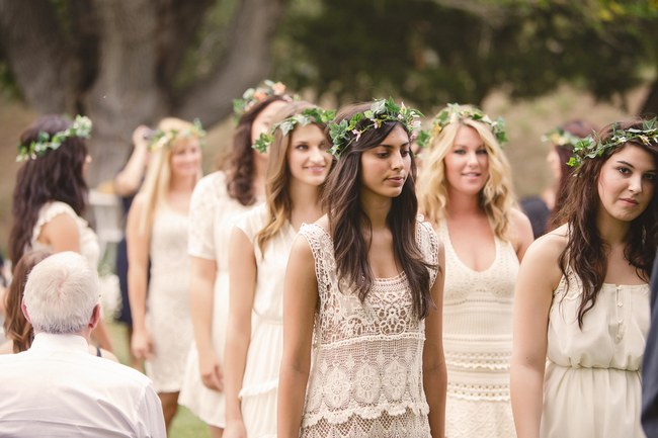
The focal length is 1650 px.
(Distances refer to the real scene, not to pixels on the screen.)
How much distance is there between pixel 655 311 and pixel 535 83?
2381 cm

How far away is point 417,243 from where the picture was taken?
6.29 m

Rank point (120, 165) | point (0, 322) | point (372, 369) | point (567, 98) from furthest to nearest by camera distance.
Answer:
1. point (567, 98)
2. point (120, 165)
3. point (0, 322)
4. point (372, 369)

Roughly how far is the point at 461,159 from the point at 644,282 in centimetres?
230

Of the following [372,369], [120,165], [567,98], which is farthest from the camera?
[567,98]

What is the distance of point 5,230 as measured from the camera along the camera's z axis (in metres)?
40.8

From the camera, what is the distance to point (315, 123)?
767cm

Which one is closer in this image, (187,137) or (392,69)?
(187,137)

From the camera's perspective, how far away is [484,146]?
336 inches

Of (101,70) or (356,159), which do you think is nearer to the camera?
(356,159)

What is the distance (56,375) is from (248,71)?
21876 mm

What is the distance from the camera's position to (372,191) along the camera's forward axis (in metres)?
6.15

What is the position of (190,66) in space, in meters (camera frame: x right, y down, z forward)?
(-2.89, -3.19, 34.41)

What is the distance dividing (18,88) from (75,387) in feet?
86.2

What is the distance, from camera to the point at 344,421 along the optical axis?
5850 millimetres

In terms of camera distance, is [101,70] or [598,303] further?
[101,70]

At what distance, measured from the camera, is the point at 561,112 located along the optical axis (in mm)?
41279

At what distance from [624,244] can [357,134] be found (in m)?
1.15

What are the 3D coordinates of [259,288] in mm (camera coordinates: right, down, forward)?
(-317, 319, 7533)

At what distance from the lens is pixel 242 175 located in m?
9.03

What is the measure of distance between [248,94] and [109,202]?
1598cm

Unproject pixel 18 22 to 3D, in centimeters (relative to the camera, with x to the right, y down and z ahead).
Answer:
(-500, -317, 2656)

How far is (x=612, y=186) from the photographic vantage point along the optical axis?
6259 millimetres
